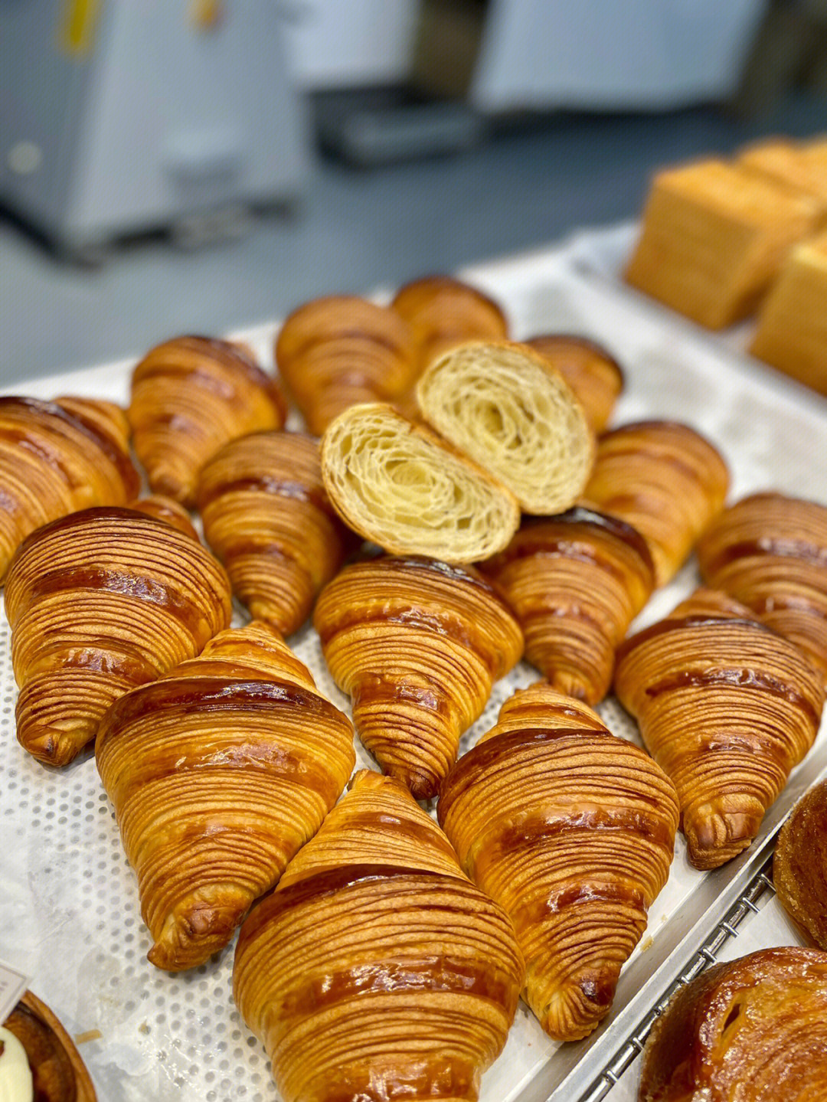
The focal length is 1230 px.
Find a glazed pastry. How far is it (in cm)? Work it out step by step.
Position in the image: (564, 845)
Edge pixels: (537, 687), (593, 1027)
Span in the image = √((593 − 537)² + (1027 − 687)²) = 345 px
Actual span ≈ 12.0 cm
Distance from the camera = focal length × actual span / span in the image = 1230 × 12.0 / 345 = 42.8 cm
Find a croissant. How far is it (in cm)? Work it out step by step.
Position in the image: (218, 785)
Edge pixels: (162, 966), (268, 629)
Span in the image = √((268 − 162)² + (966 − 629)²) = 353 px
Actual span ≈ 12.0 cm
Distance from the camera = focal length × actual span / span in the image = 1230 × 12.0 / 353 = 41.8 cm
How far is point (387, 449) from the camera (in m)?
0.517
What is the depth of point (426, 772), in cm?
45.7
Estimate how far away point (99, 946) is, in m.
0.412
